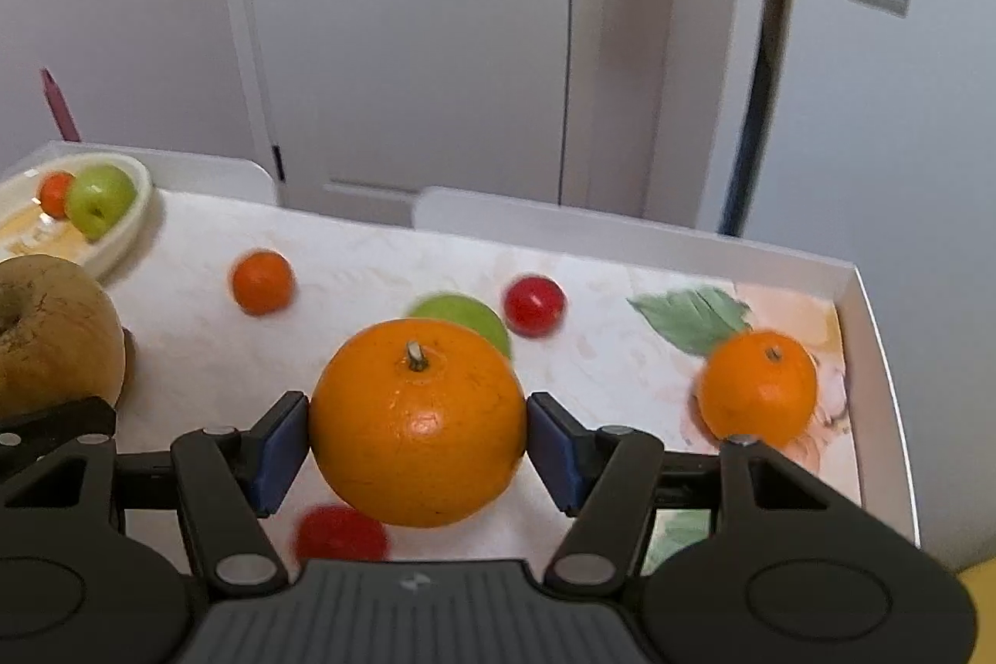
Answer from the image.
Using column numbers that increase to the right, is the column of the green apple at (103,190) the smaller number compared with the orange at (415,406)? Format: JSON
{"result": "yes"}
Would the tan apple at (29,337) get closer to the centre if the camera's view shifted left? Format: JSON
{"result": "yes"}
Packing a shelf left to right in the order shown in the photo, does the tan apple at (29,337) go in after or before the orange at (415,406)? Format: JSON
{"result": "before"}
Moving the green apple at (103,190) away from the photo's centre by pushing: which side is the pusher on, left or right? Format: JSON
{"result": "right"}
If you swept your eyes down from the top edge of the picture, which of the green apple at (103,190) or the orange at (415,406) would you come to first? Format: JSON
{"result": "the green apple"}
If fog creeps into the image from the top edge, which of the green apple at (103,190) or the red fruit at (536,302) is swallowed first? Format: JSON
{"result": "the green apple"}
